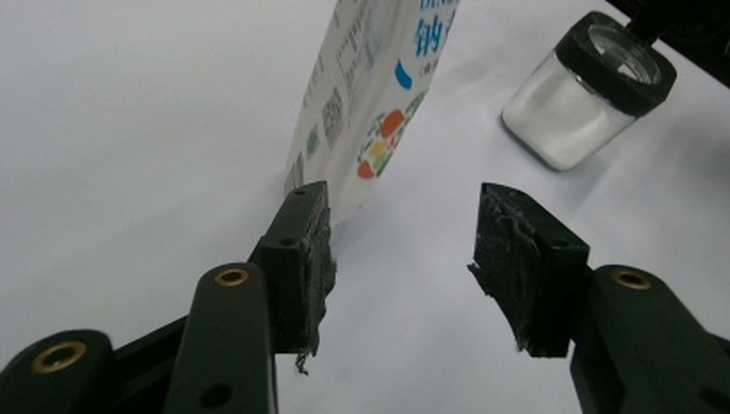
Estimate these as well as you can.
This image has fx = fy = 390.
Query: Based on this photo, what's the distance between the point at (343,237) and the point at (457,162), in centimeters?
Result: Approximately 10.7 cm.
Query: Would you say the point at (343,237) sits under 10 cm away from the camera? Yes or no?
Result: no
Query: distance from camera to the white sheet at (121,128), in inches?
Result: The white sheet at (121,128) sits about 7.8 in away.
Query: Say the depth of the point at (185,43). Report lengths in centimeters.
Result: Somewhere near 24.4 cm.
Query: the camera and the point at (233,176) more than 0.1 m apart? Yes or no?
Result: yes
